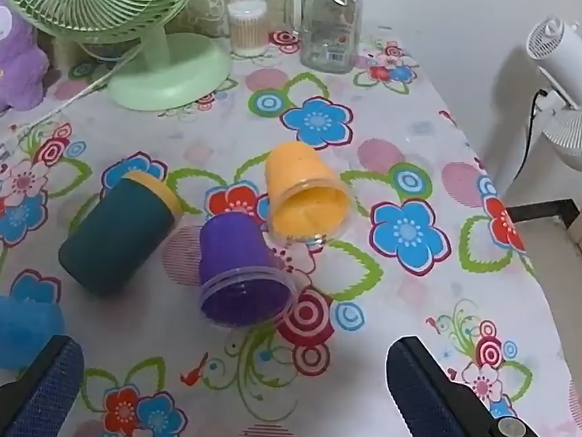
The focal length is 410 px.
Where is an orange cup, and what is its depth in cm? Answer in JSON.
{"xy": [295, 170], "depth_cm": 33.7}
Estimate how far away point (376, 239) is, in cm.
36.6
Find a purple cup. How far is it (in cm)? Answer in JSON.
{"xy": [228, 303], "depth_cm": 32.1}
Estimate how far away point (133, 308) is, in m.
0.349
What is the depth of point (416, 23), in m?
0.598
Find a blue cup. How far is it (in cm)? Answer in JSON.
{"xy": [5, 333], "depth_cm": 28.2}
